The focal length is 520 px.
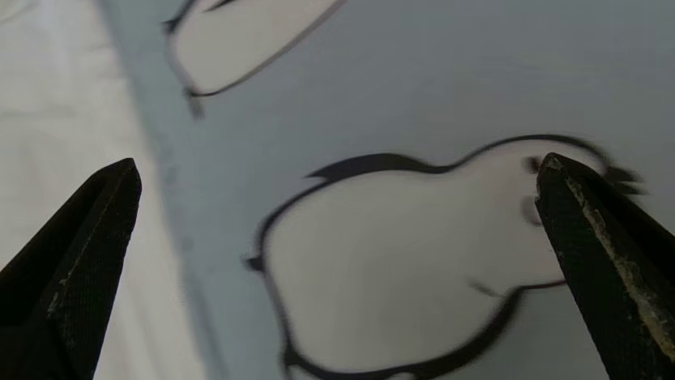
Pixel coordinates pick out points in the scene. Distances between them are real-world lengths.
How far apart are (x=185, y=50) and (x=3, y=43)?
0.39 m

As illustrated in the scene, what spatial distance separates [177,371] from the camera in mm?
288

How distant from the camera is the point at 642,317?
8.5cm

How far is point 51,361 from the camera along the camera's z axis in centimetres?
7.4

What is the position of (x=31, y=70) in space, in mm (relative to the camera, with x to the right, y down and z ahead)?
(-297, -116, 480)

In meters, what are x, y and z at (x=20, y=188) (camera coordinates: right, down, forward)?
(-0.267, -0.001, 0.417)

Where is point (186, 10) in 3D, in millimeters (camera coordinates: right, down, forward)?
(-68, -80, 228)

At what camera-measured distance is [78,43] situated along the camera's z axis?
0.39 meters

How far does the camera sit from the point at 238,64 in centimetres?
21.0

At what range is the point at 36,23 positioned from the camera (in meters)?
0.51

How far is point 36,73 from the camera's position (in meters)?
0.48

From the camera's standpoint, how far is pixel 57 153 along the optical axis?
43.3cm

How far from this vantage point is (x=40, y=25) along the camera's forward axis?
0.51 metres
